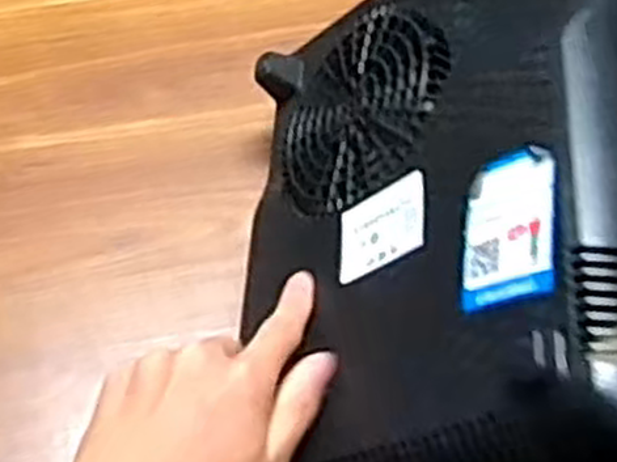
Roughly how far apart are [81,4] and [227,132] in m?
0.170

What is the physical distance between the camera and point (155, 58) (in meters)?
0.706

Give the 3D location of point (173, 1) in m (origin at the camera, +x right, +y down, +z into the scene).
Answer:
(-0.103, -0.175, 0.741)

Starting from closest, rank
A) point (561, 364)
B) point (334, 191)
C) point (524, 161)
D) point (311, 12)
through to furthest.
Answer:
1. point (561, 364)
2. point (524, 161)
3. point (334, 191)
4. point (311, 12)

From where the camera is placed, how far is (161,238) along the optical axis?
63.6cm

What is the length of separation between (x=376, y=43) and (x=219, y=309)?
18.9cm

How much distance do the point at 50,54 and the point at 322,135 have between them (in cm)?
26.3

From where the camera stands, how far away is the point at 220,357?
0.438m

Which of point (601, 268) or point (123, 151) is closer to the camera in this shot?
point (601, 268)

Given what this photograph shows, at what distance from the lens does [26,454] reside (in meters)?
0.571

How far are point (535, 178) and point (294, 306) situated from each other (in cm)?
14.1

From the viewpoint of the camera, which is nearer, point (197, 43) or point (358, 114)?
point (358, 114)

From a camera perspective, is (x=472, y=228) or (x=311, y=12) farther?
(x=311, y=12)

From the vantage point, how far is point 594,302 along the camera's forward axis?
370 millimetres

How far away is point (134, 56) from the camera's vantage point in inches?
27.76

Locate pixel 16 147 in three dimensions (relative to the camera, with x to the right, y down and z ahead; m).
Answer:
(-0.199, -0.057, 0.665)

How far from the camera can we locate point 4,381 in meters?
0.587

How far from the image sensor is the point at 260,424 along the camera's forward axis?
1.410 ft

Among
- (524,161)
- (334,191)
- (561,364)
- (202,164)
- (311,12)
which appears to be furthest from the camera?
(311,12)

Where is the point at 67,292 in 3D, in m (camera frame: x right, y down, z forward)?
(-0.151, 0.038, 0.617)

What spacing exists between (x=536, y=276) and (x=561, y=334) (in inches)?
1.10

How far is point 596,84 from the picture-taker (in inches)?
16.92

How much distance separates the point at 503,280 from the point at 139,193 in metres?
0.319
